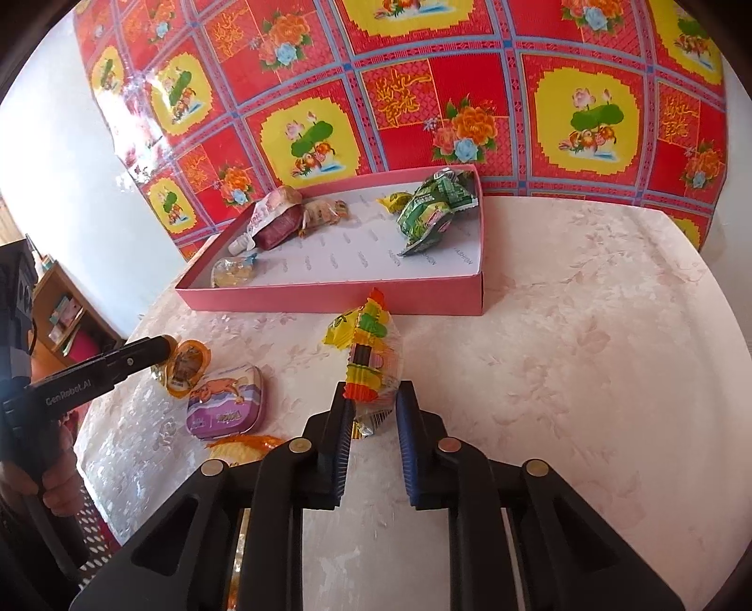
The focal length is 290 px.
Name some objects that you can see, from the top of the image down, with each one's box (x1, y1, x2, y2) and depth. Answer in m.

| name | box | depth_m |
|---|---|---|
| pink cardboard box | [176, 165, 484, 315] | 0.232 |
| green snack packet | [418, 167, 478, 212] | 0.215 |
| green snack packet | [398, 194, 453, 256] | 0.190 |
| red snack packet | [253, 205, 303, 251] | 0.274 |

